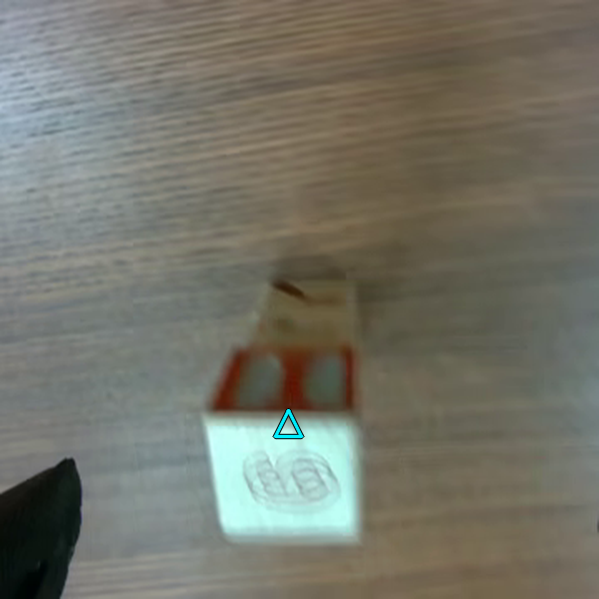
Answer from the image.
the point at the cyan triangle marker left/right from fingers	1.0 centimeters to the left
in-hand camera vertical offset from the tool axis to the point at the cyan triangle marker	0.7 centimeters up
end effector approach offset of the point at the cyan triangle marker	1.2 centimeters
